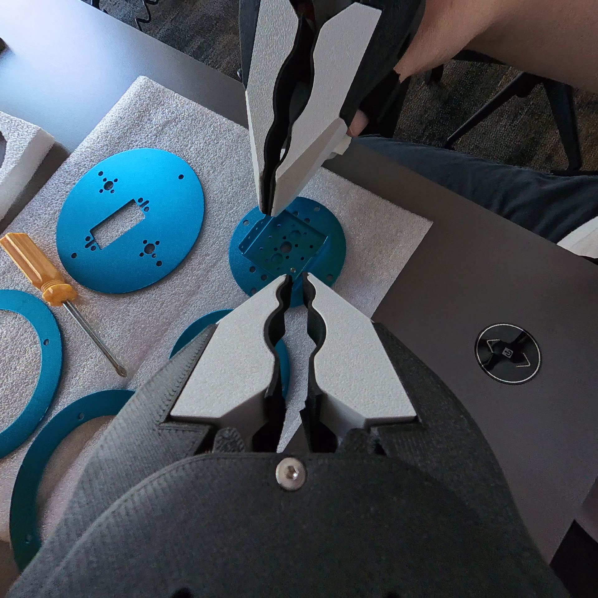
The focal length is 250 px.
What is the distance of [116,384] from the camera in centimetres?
16.6

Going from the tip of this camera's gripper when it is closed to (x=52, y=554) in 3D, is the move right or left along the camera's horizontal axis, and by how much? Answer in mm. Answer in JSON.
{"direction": "left", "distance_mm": 42}

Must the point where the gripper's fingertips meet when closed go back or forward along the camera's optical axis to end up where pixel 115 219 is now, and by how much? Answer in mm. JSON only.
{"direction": "forward", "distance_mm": 42}

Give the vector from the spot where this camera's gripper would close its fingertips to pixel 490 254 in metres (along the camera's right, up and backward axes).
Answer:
(0.123, 0.014, -0.007)

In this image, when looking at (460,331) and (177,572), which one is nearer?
(177,572)

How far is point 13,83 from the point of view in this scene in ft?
0.807

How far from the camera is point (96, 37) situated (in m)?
0.246

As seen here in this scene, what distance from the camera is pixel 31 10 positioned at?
26.7 cm

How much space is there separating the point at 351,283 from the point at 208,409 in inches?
4.70

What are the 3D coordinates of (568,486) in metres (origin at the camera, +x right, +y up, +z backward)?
(0.140, -0.098, -0.130)

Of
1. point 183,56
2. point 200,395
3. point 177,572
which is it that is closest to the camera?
point 177,572

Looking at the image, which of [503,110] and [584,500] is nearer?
[584,500]

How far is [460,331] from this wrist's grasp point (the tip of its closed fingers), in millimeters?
104

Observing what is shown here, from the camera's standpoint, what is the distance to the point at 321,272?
0.165m

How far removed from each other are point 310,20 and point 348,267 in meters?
0.131

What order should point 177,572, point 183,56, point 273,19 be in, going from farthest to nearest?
point 183,56 → point 273,19 → point 177,572

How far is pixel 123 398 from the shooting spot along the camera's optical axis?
0.161 metres

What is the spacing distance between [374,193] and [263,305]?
0.125 metres

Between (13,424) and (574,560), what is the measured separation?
45.8 centimetres

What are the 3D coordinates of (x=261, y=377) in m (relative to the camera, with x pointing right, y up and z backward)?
(-0.011, -0.023, -0.075)

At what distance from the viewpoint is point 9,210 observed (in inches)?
8.39

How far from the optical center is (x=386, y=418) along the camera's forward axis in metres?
0.064

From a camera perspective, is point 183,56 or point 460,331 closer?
point 460,331

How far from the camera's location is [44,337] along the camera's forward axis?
0.178m

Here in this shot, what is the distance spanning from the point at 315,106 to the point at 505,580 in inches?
6.53

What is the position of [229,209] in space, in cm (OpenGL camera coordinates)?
(-5.2, 6.6, -18.6)

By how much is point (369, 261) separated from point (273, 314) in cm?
9.1
